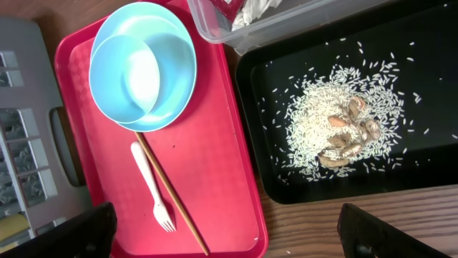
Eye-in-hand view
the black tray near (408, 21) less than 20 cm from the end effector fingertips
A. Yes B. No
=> B
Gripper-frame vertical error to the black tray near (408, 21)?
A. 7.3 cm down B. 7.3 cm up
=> B
